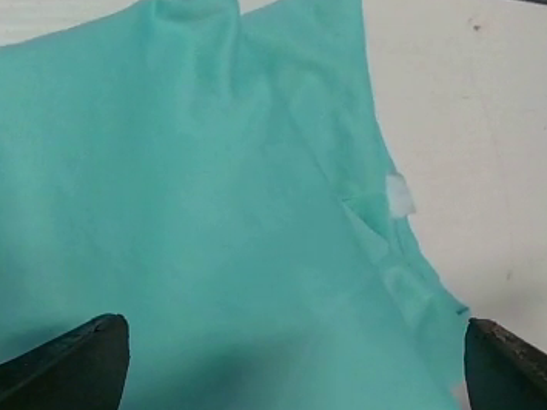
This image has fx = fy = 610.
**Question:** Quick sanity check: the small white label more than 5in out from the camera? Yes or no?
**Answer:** Yes

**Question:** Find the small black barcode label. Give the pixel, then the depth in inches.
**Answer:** I don't see any small black barcode label in this image.

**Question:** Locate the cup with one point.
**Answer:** I'd need a view that shows the cup, and this one doesn't.

